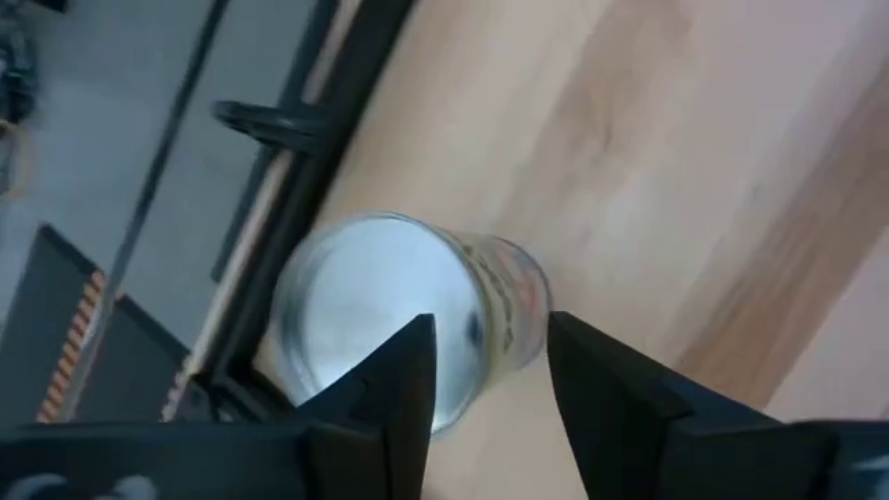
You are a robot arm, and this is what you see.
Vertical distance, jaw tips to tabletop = 4.0 inches
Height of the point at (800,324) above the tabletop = 0.0 inches
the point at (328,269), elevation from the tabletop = 4.3 inches
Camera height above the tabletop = 8.2 inches
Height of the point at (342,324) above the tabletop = 4.3 inches
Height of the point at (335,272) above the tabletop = 4.3 inches
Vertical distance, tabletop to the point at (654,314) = 0.0 inches
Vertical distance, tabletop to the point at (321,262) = 4.4 inches
